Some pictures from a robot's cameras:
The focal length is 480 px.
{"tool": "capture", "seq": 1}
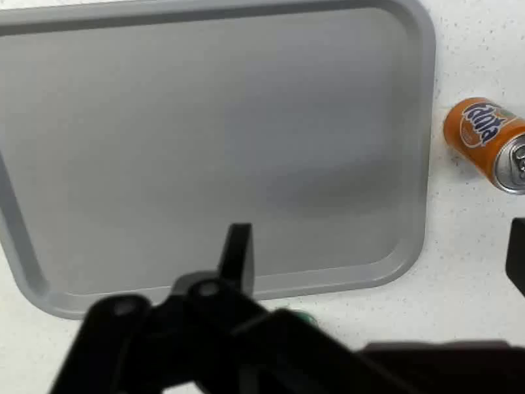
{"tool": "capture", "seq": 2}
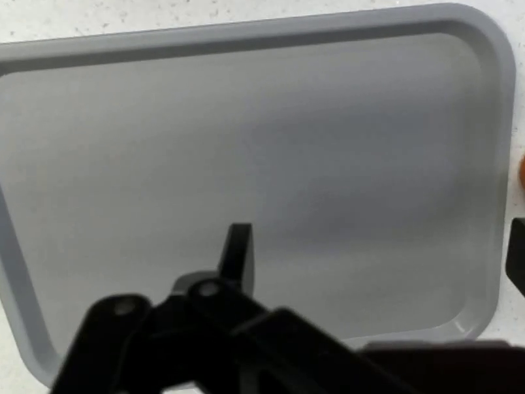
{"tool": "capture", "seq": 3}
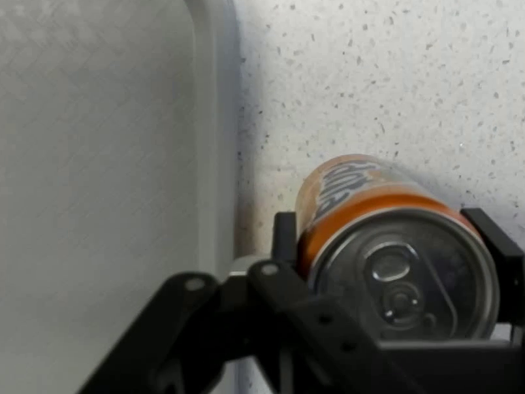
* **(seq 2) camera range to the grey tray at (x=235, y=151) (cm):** 37
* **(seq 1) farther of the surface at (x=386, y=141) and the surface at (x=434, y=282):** surface at (x=434, y=282)
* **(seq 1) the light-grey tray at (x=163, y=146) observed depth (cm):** 45
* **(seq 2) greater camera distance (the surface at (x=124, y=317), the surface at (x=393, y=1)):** surface at (x=393, y=1)
